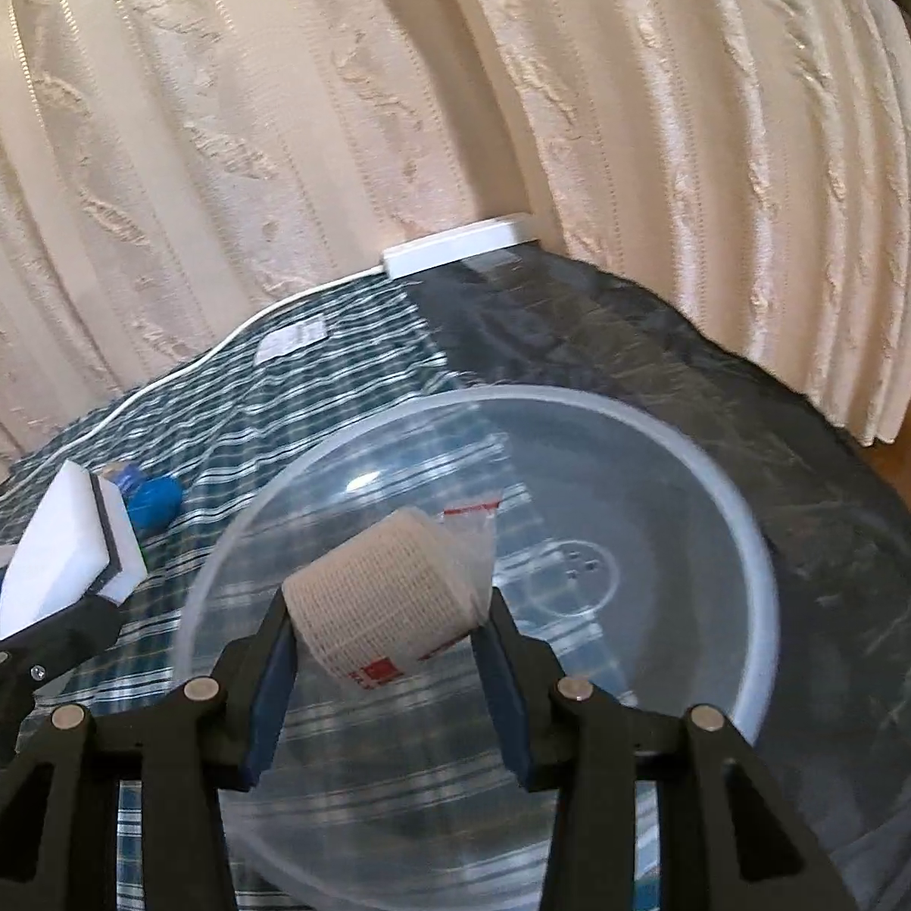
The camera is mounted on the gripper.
Prompt: What would you say the width of the bandage roll near <387, 593> is? Answer in mm.
Response: Close to 34 mm.

Prompt: Let me know the length of the bandage roll near <387, 593>. Answer in mm.
Response: close to 49 mm

Prompt: What's the camera depth reading for the bandage roll near <387, 593>? Answer in mm.
Response: Maybe 100 mm.

